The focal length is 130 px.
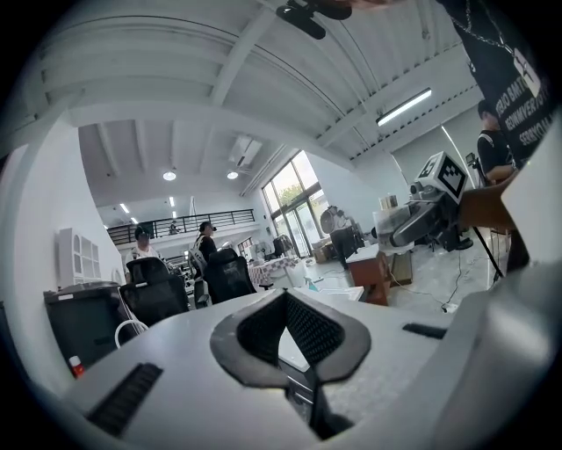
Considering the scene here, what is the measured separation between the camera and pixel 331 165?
13.493 feet

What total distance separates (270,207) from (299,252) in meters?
2.721

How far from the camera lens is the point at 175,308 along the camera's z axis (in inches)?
26.46

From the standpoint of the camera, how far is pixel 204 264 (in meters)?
1.558

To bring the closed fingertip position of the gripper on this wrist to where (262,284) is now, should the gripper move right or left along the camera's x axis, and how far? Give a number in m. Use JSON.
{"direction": "left", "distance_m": 0.214}

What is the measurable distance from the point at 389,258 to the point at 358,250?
3.893ft

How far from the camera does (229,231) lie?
6.312 metres

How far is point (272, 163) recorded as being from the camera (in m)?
5.523

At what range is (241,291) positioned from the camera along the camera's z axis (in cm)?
141.6

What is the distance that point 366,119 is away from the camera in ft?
6.298

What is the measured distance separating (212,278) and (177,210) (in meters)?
6.331

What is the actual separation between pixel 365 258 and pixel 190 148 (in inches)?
253.59

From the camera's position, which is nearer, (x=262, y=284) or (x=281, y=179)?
(x=262, y=284)

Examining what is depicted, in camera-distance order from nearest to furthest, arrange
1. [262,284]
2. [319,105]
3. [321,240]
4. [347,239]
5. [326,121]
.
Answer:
1. [262,284]
2. [319,105]
3. [326,121]
4. [347,239]
5. [321,240]

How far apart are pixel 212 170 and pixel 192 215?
94.79 inches

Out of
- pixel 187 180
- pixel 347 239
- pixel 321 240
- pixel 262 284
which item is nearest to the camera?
pixel 262 284

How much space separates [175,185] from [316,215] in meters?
6.573

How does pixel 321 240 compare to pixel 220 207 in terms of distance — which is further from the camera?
pixel 220 207

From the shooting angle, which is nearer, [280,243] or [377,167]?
[377,167]

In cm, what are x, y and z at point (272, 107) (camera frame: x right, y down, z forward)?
(-12.2, -149.4, 138.4)

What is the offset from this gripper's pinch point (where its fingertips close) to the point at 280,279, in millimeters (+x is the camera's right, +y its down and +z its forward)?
(-38, 997, 2259)

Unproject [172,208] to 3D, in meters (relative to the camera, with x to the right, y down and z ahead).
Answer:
(-5.423, -0.747, 5.466)

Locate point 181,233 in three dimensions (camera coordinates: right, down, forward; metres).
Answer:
(-4.357, 0.413, 4.935)

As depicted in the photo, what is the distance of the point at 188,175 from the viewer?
556.9cm

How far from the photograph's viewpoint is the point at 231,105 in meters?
1.083

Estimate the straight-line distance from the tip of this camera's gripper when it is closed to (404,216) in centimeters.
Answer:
20.1

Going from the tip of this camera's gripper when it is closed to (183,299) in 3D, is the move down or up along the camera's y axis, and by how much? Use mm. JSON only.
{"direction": "down", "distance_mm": 467}
